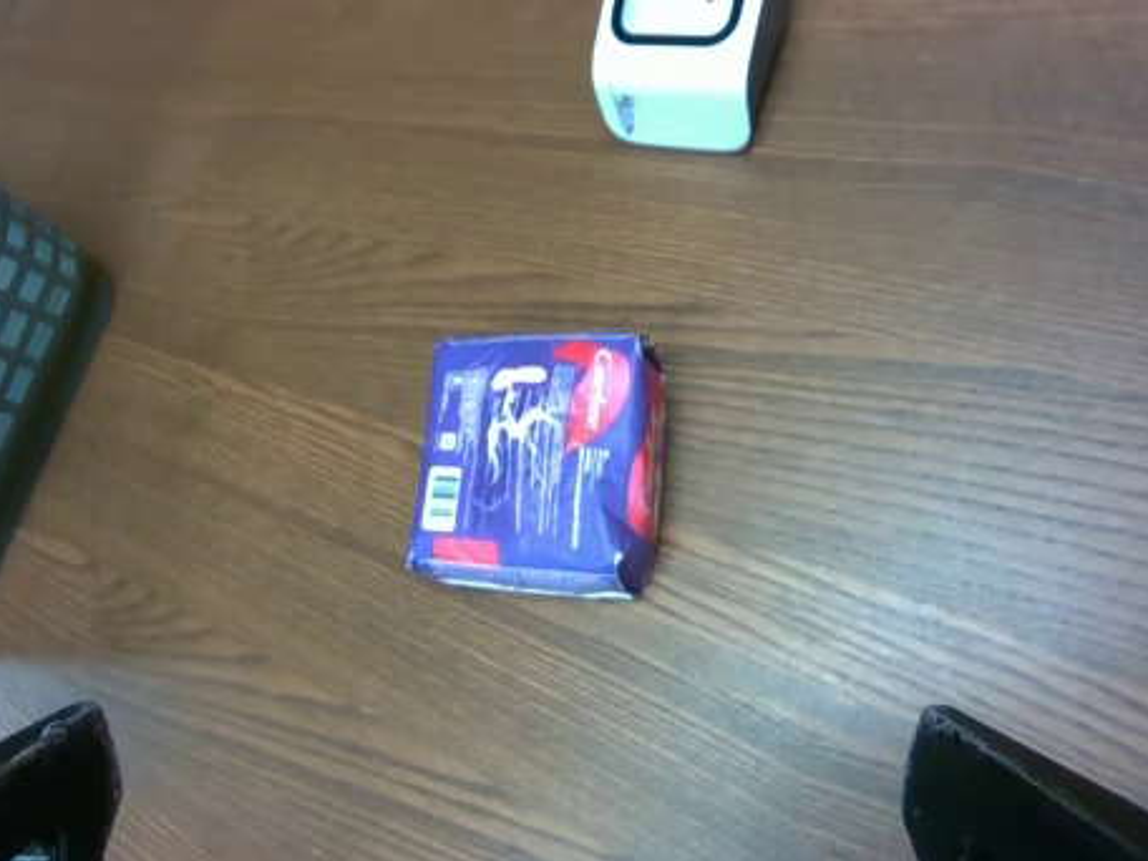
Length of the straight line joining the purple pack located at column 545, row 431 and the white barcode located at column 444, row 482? 62 mm
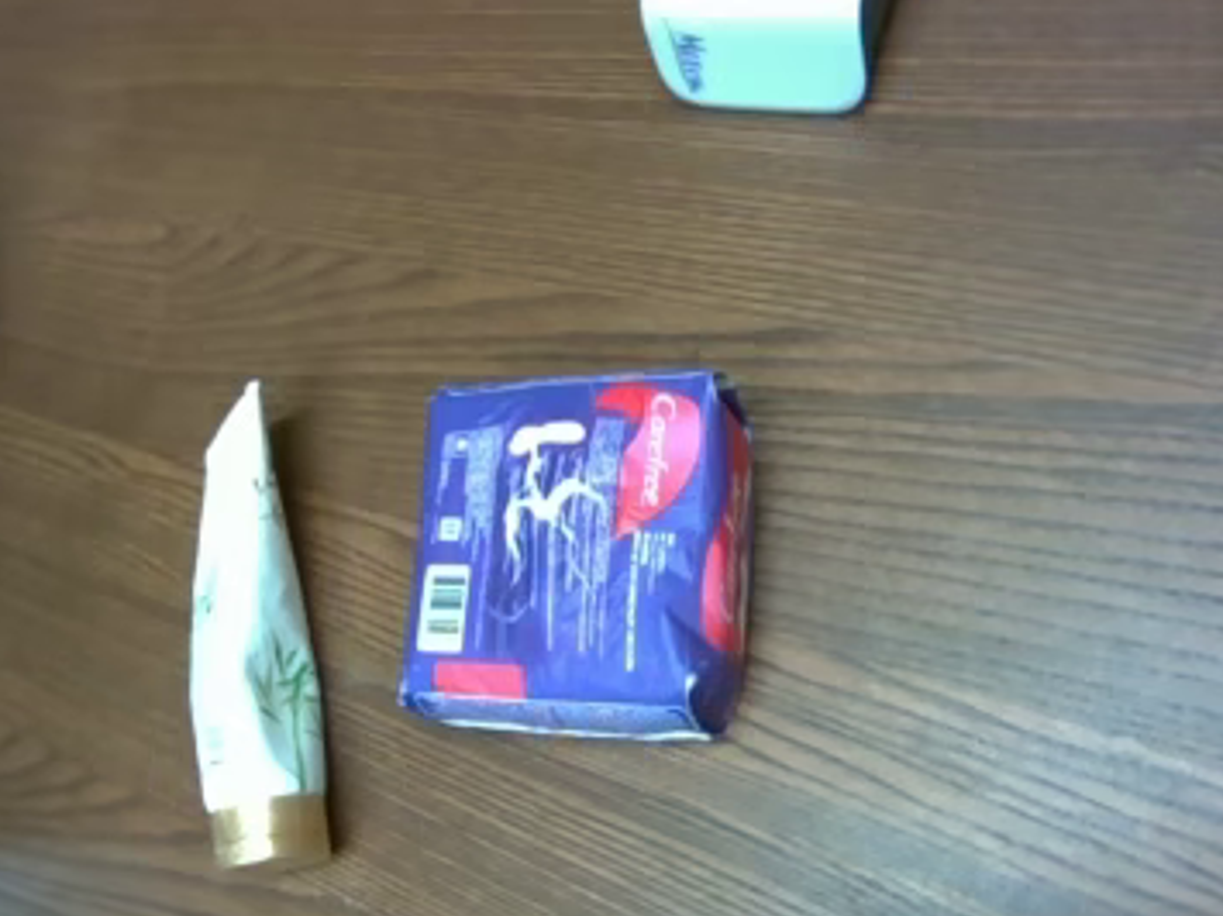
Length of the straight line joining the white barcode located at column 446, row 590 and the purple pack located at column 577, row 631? 58 mm
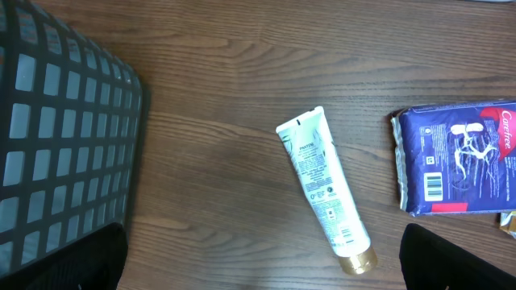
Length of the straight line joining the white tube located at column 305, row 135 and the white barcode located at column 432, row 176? 155 mm
